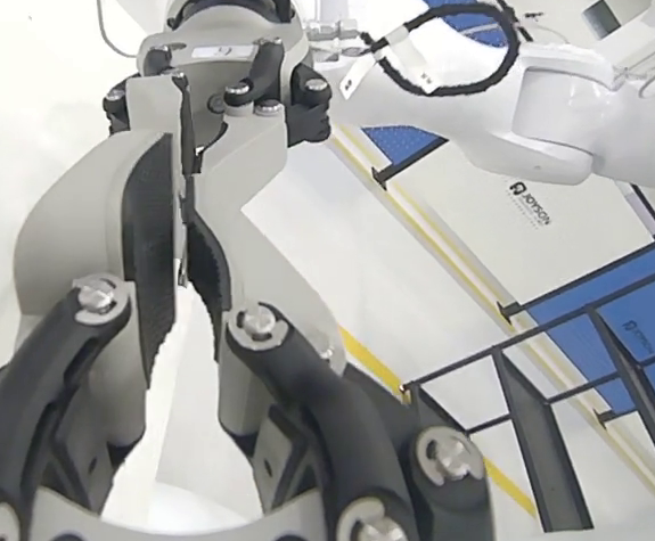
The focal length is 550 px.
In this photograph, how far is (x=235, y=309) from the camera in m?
0.094

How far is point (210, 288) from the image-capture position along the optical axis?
105mm

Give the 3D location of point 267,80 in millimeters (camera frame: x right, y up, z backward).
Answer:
(-20, 69, -193)

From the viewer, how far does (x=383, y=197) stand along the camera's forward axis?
3.724 metres

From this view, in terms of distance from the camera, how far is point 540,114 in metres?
0.413

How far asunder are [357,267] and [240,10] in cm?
262.7

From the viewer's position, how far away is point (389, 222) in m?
3.601

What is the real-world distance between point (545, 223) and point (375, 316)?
5.916 ft

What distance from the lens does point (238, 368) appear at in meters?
0.089

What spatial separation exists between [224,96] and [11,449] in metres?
0.151

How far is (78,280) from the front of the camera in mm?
85

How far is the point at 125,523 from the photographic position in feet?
1.025

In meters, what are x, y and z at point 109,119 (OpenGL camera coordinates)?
(-0.079, 0.056, -0.188)

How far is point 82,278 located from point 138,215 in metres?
0.018

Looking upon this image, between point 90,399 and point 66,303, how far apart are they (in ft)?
0.050

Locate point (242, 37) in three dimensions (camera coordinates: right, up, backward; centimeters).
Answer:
(-3.3, 9.6, -21.4)

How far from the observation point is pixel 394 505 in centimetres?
7.7
